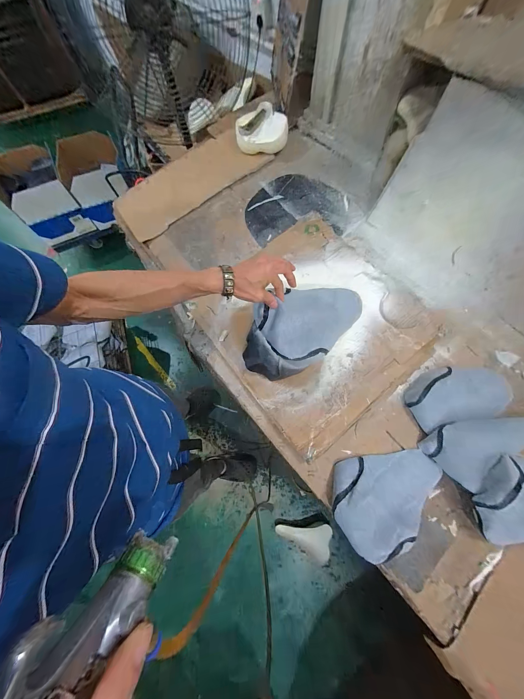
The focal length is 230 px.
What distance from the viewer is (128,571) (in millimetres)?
142

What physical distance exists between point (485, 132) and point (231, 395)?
4.443 ft

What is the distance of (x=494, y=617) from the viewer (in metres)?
0.579

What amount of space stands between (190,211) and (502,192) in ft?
3.035

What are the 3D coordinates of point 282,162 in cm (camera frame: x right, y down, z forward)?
(8.0, -72.3, 91.1)

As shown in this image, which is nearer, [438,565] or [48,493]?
[48,493]

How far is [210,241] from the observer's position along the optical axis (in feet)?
2.743

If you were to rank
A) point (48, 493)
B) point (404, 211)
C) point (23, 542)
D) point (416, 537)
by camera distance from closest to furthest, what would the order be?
point (23, 542)
point (48, 493)
point (416, 537)
point (404, 211)

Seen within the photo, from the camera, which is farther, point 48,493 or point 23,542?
point 48,493

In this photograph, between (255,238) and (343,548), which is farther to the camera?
(343,548)

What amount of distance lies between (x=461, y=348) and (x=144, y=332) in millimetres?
1644

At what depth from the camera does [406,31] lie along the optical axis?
0.605 meters

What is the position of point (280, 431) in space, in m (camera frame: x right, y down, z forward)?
(0.048, 0.211, 0.605)

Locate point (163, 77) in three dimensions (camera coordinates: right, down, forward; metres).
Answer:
(-0.388, -1.078, 0.931)

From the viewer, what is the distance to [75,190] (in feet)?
4.921

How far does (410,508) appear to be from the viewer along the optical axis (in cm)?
55.7

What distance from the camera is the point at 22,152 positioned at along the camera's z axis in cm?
164.1

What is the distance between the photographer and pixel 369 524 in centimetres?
53.1

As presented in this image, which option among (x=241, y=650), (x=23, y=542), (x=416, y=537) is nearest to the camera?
(x=23, y=542)

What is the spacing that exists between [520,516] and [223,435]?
1139mm

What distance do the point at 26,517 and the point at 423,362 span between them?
82.7 cm

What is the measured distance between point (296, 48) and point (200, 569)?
2.070 meters

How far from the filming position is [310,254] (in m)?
0.774
